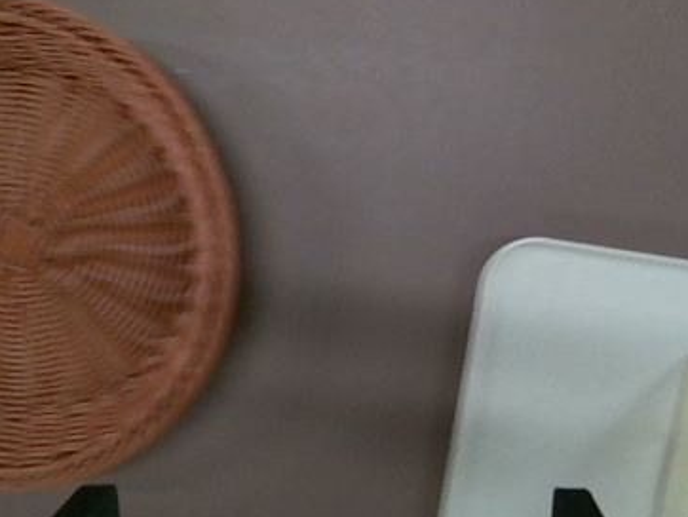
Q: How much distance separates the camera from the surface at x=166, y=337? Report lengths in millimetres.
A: approx. 484 mm
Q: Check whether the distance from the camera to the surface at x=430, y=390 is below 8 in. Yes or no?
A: no
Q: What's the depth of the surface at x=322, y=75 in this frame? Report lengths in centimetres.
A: approx. 46.8 cm
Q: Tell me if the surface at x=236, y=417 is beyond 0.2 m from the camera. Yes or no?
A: yes
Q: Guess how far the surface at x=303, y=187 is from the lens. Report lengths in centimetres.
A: approx. 47.7 cm
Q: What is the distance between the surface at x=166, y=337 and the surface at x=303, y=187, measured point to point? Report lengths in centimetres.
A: approx. 13.1 cm
